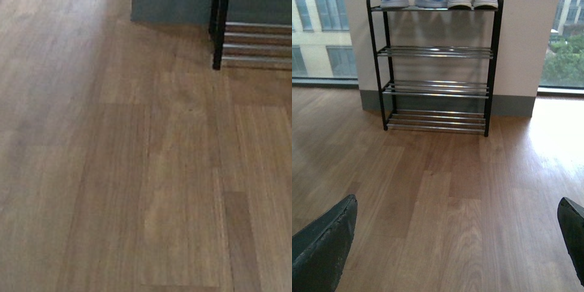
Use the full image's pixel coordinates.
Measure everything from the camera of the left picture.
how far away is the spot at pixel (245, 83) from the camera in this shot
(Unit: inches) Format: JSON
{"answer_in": 42}

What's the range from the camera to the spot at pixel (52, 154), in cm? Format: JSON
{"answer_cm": 87}

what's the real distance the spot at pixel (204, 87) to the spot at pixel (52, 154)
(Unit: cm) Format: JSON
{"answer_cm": 35}

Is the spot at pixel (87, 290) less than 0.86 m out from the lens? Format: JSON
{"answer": true}

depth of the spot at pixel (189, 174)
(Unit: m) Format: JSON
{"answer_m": 0.85}

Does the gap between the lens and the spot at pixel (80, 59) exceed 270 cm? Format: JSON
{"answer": false}

